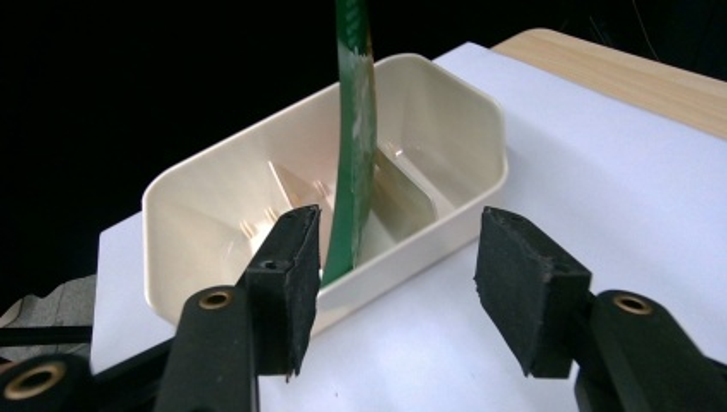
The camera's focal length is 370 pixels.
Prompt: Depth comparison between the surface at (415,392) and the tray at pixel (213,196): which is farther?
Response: the tray at pixel (213,196)

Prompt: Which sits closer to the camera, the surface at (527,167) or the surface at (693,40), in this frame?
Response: the surface at (527,167)

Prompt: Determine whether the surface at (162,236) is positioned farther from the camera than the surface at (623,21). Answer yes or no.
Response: no

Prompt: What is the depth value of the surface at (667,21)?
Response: ~106.5 cm

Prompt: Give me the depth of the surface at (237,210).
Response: ~32.6 cm

